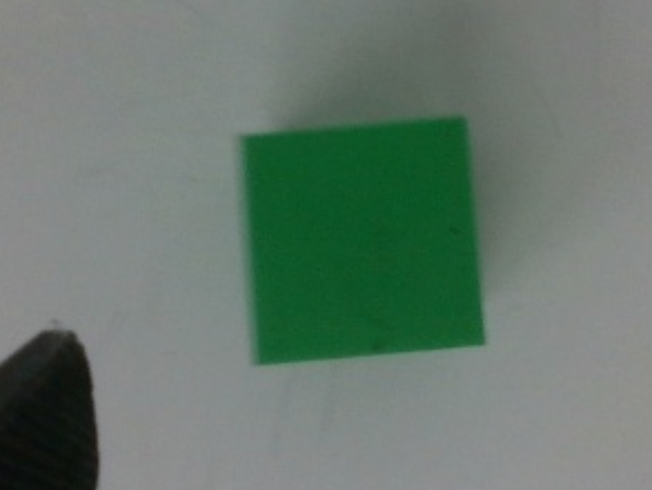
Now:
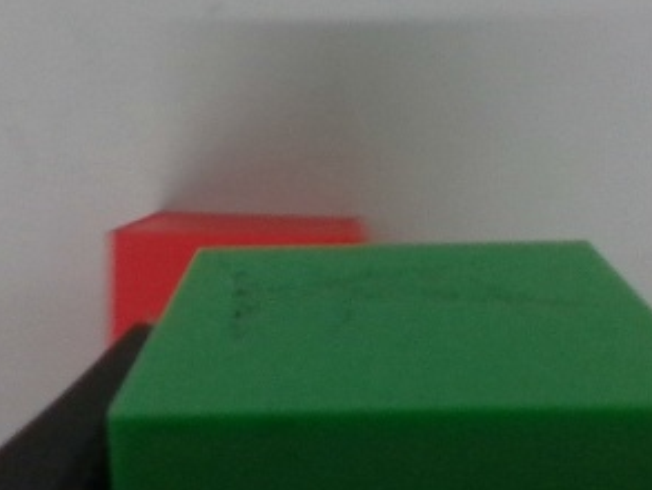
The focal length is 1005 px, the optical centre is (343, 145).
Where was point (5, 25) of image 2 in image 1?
out of view
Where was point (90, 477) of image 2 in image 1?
on the gripper
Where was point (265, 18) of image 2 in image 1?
out of view
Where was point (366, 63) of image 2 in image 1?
out of view
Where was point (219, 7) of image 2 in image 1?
out of view
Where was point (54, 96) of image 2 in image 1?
out of view
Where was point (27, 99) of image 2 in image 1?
out of view
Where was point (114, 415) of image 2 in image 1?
on the gripper
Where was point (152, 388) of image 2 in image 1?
on the gripper
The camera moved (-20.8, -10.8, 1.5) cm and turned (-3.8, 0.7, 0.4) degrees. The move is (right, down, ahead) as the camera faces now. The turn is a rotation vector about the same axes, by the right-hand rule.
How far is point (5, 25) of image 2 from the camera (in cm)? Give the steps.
In image 1: out of view, so can't triangulate
Depth ≈ 24.4 cm
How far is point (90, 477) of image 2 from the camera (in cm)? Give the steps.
In image 1: it moves with the camera, so can't triangulate
Depth ≈ 8.4 cm
